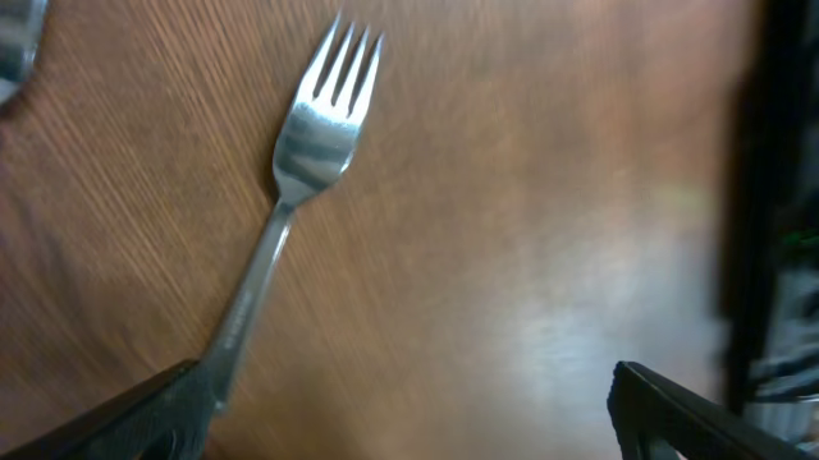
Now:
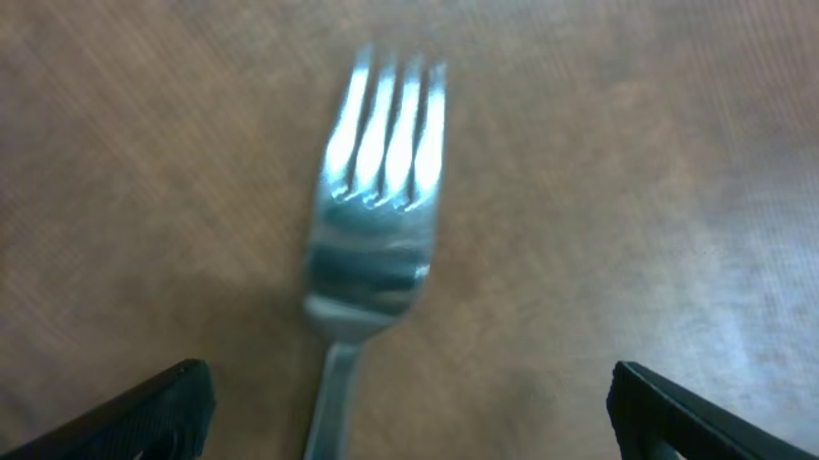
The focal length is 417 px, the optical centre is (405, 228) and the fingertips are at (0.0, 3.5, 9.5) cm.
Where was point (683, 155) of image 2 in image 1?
[510, 132]
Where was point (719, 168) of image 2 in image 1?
[529, 145]
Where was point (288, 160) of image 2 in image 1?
[274, 74]
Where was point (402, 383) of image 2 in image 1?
[315, 242]
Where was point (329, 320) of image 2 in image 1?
[281, 182]
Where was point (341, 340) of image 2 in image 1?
[284, 197]
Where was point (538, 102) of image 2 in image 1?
[434, 78]
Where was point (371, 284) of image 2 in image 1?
[313, 163]
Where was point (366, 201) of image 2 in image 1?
[321, 111]
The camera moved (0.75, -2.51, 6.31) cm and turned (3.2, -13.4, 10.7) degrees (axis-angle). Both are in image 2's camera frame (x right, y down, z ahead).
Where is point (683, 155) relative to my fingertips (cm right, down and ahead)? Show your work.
Same point in image 1: (510, 132)
Lens distortion: small
With the camera's turn undone = (510, 132) rotated by (-3.2, 13.4, -10.7) degrees = (600, 120)
Disparity in x = 600 - 683 = -83 px
Pixels from centre = 600 - 405 = 195 px
Depth = (focal length * move right - pixels from centre * move ahead) / disparity = (417 * 0.75 - 195 * 6.31) / (-83) = (312.75 - 1230.45) / (-83) = -917.7 / (-83) = 11.1 cm
Right of the camera = (x - centre x) * depth / focal length = (683 - 405) * 11.1 / 417 = 7.4 cm
Down from the camera = (y - centre y) * depth / focal length = (155 - 228) * 11.1 / 417 = -1.9 cm
Offset = (right, down, depth) - fingertips = (7.4, -1.9, 11.1) - (0.0, 3.5, 9.5) = (7.4, -5.4, 1.6) cm
Between the fingers? no
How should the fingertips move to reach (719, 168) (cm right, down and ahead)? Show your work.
Same point in image 1: (529, 145)
Lens distortion: small
With the camera's turn undone = (529, 145) rotated by (-3.2, 13.4, -10.7) degrees = (625, 129)
Disparity in x = 625 - 719 = -94 px
Pixels from centre = 625 - 405 = 220 px
Depth = (focal length * move right - pixels from centre * move ahead) / disparity = (417 * 0.75 - 220 * 6.31) / (-94) = (312.75 - 1388.2) / (-94) = -1075.45 / (-94) = 11.4 cm
Right of the camera = (x - centre x) * depth / focal length = (719 - 405) * 11.4 / 417 = 8.6 cm
Down from the camera = (y - centre y) * depth / focal length = (168 - 228) * 11.4 / 417 = -1.6 cm
Offset = (right, down, depth) - fingertips = (8.6, -1.6, 11.4) - (0.0, 3.5, 9.5) = (8.6, -5.1, 1.9) cm
Between the fingers? no
